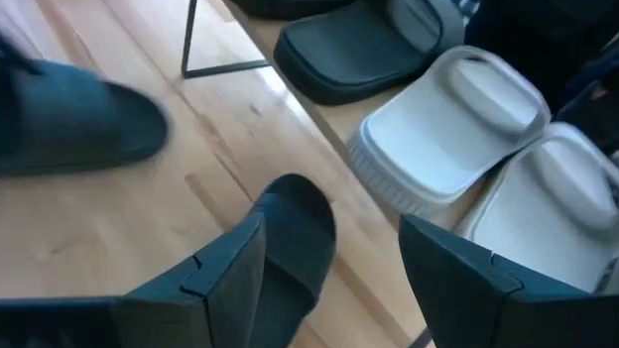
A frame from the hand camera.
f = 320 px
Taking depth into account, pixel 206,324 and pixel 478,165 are 22.8 cm apart.
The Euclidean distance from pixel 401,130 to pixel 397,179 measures 4.2 cm.
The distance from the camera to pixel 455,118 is 25.8 cm.
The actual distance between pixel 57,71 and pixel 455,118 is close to 32.4 cm.
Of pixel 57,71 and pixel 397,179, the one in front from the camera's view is pixel 397,179.
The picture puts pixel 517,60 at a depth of 108.7 cm.
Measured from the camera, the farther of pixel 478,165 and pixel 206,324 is pixel 478,165.
